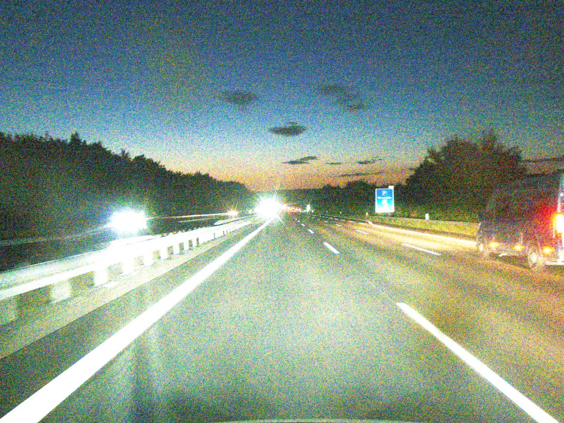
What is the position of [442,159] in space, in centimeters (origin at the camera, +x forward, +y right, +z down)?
(5469, 1551, -475)

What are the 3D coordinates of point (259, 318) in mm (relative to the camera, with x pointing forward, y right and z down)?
(8182, -315, 1458)

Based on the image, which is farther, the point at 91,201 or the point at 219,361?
the point at 91,201

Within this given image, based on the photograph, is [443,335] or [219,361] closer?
[219,361]

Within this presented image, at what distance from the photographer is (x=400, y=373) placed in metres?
5.43

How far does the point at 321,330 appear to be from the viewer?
24.2 feet

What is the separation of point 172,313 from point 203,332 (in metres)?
1.42

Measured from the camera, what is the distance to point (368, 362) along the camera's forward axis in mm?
5829

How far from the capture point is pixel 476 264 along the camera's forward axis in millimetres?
16708

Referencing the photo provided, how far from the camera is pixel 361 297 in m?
10.3

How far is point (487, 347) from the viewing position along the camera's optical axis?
6390 mm

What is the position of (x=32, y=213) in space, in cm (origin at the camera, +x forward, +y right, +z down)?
(6156, -2664, 15)

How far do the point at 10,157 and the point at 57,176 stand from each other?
1294 centimetres

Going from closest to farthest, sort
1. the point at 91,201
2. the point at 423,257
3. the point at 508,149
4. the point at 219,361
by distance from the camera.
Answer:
the point at 219,361
the point at 423,257
the point at 508,149
the point at 91,201

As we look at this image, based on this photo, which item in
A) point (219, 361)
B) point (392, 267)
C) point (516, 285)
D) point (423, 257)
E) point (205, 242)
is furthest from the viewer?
point (205, 242)

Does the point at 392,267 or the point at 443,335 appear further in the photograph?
the point at 392,267

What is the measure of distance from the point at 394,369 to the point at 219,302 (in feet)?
14.6

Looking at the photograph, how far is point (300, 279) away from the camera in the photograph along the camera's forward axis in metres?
12.6

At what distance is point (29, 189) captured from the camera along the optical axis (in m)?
62.4

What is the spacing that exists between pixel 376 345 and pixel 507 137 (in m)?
45.7

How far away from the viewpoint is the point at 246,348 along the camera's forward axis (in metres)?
6.38

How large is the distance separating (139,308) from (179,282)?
139 inches

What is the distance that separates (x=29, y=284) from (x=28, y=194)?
60208 mm
